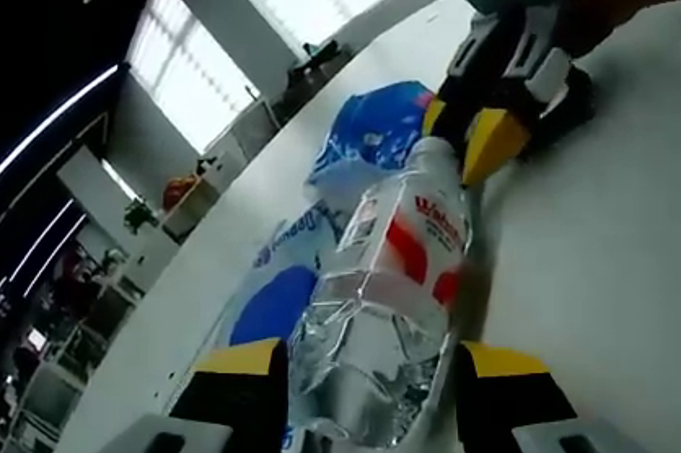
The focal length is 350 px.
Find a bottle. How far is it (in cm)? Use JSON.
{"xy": [370, 334], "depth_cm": 11.1}
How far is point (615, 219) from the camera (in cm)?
14.3
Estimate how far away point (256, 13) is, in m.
2.803
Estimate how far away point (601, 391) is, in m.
0.090
